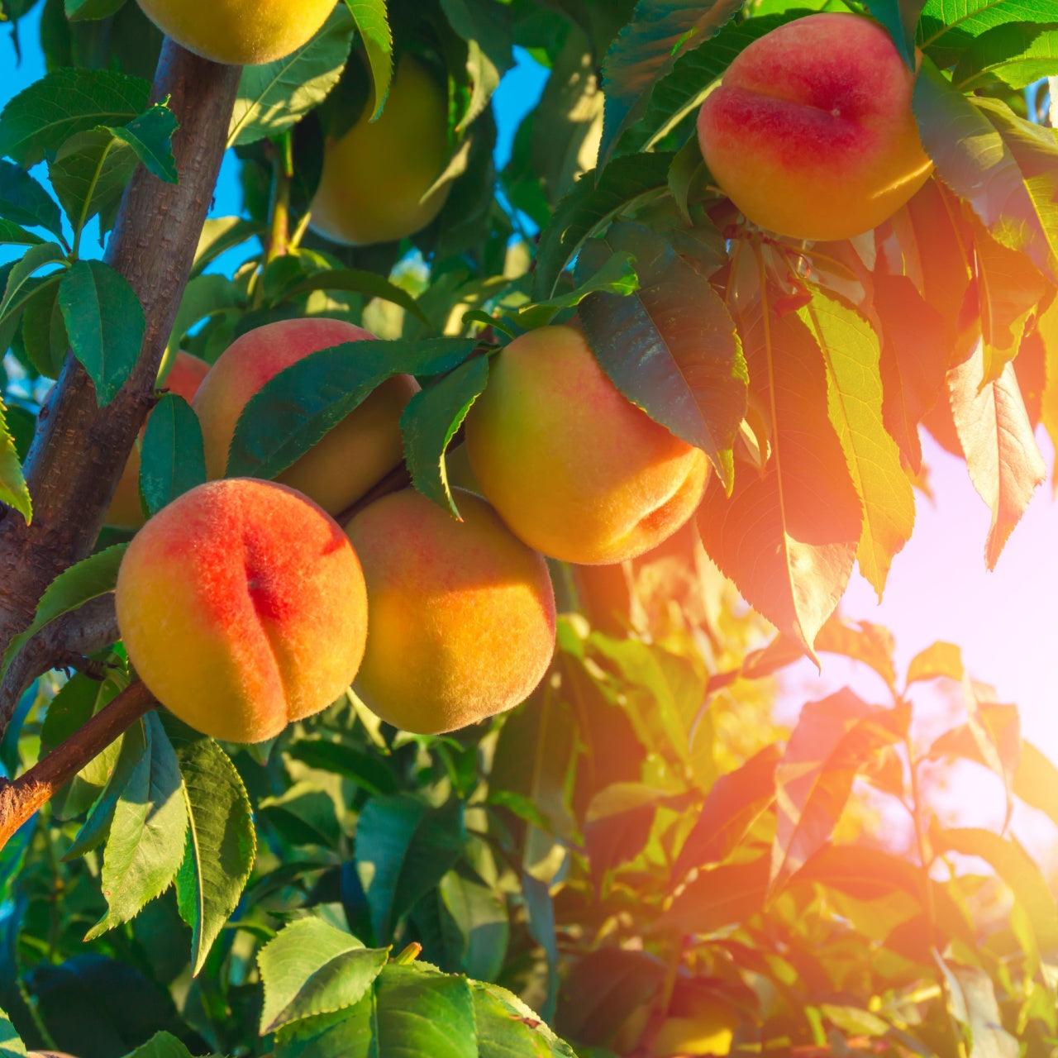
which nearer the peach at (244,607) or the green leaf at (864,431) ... The peach
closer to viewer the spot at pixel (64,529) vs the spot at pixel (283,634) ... The spot at pixel (283,634)
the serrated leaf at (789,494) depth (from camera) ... 0.491 m
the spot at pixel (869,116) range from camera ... 0.439 m
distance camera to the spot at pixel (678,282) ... 0.459 m
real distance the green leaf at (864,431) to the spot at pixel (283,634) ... 0.192 m
